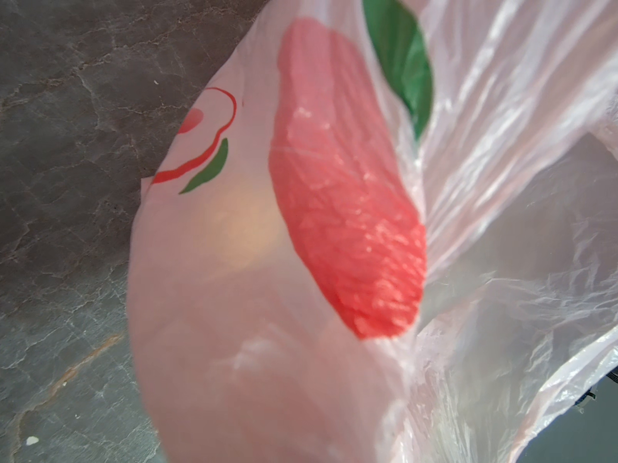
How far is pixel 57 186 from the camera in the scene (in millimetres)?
204

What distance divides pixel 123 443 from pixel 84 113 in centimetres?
24.0

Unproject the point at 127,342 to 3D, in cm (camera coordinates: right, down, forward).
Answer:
(-14.1, 8.1, 21.3)

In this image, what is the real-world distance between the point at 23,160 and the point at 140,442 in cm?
21.6

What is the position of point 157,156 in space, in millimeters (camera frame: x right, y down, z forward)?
(-123, -58, 221)

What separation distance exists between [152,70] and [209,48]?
0.050 meters

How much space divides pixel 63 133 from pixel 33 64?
0.049 m

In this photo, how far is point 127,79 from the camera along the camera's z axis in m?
0.216

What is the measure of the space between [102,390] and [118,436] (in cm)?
3.6

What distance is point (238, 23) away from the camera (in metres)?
0.239

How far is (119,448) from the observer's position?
0.211 metres

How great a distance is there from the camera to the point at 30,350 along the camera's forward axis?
7.81 inches

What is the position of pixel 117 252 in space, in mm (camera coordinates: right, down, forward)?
(-148, 15, 213)

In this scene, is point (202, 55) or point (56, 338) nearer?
point (56, 338)

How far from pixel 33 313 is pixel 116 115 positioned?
148mm

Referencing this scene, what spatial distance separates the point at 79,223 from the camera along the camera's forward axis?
0.207m

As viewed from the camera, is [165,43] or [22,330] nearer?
[22,330]

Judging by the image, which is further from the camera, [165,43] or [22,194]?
[165,43]

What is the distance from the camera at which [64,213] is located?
8.06 inches

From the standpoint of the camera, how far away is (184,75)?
0.744ft

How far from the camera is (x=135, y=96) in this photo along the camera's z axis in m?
0.217
